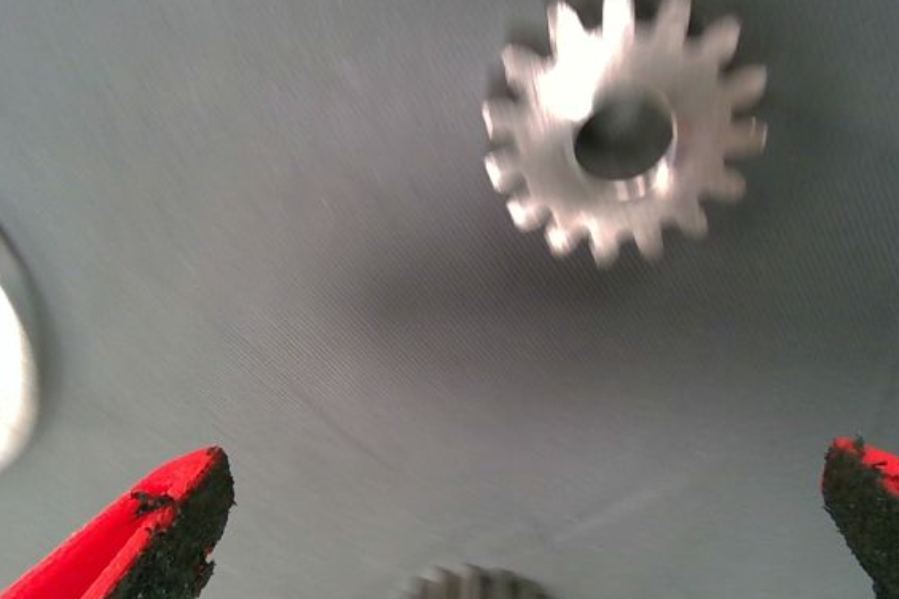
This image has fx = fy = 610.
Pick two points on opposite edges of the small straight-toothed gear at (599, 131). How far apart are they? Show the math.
True span ≈ 4.0 cm
Opposite edges: (493, 183), (722, 73)
Span in the image = √((722 - 493)² + (183 - 73)²) = 254 px
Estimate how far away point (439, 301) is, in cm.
13.6
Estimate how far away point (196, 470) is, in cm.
8.6
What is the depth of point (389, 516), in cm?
17.8
